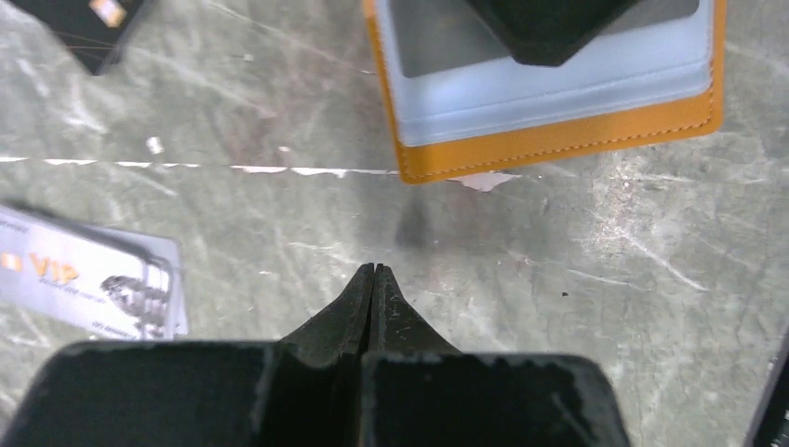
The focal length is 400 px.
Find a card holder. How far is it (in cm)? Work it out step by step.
Pixel: (486, 114)
Edges: (382, 91), (721, 91)
Size in pixels = 721 − 382 = 339 px
Real size ≈ 10.6 cm
Depth = focal length × real size ÷ size in pixels = 400 × 10.6 ÷ 339 = 12.5 cm
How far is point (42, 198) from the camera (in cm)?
19.7
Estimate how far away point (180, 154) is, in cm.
17.3
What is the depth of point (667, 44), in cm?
11.5
